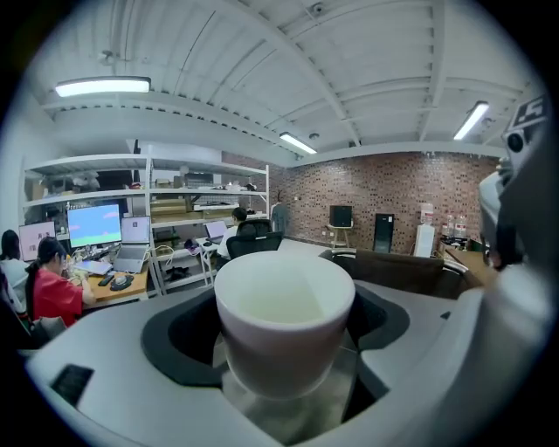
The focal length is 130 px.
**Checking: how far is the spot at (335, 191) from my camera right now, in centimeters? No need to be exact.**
It's 336cm away.

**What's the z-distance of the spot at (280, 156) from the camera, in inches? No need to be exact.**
The spot at (280, 156) sits about 143in away.

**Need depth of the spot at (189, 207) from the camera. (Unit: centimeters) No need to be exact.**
160cm, roughly.

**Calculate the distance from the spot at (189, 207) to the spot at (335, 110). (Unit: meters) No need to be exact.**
Just about 2.61m.

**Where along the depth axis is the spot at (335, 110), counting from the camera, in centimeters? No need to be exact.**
I'd estimate 160cm.

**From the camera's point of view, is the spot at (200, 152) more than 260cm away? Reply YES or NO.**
YES

